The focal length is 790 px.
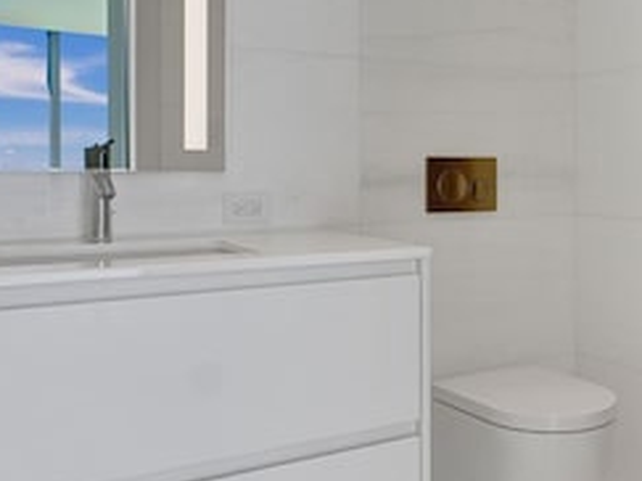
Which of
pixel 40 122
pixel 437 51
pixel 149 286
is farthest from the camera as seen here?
pixel 437 51

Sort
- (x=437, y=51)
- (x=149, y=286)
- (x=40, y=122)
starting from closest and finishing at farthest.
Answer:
(x=149, y=286) < (x=40, y=122) < (x=437, y=51)

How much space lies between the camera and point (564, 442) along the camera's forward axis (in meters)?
1.80

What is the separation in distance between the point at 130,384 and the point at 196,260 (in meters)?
0.24

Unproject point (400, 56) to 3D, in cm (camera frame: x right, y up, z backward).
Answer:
(23, 51, -218)

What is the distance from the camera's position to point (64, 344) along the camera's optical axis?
134 centimetres

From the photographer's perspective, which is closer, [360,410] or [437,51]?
[360,410]

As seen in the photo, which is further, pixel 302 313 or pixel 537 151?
pixel 537 151

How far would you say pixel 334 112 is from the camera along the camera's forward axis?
211 cm

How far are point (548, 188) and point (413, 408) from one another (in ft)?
3.47

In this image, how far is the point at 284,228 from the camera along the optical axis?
6.78 ft

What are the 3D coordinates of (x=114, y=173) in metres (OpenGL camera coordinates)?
(-0.44, 0.16, -1.89)

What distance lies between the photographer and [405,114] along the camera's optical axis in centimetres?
220

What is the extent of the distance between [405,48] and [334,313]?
0.96 meters

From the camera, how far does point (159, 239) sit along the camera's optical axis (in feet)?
6.30

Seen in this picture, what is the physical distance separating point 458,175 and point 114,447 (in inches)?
49.2

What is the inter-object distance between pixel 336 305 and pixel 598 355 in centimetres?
119

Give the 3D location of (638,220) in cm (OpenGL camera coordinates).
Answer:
(92, 5, -218)

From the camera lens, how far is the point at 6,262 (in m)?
1.68

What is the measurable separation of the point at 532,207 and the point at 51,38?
138cm

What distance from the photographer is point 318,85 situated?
209 centimetres

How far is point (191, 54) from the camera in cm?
193

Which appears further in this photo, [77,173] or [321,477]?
[77,173]
